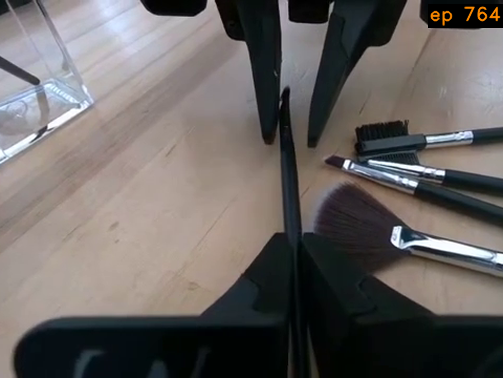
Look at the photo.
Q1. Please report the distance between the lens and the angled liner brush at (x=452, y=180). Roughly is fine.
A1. ~130 mm

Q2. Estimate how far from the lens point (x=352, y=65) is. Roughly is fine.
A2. ~142 mm

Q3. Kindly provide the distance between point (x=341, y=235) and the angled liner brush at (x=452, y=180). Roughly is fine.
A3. ~53 mm

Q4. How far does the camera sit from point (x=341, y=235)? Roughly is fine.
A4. ~119 mm

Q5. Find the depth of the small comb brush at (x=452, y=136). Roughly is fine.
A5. ~144 mm

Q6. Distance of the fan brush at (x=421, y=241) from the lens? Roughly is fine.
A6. ~112 mm

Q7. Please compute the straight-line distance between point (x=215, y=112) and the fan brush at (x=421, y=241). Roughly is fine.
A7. ~117 mm

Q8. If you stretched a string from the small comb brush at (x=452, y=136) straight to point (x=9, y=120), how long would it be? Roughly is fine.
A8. ~232 mm

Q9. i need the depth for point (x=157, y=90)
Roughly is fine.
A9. ~203 mm

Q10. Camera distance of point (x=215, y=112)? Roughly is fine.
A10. ~180 mm

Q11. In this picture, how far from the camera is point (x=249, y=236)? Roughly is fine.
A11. ~124 mm

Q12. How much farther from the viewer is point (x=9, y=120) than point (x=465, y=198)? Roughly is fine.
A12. ~76 mm

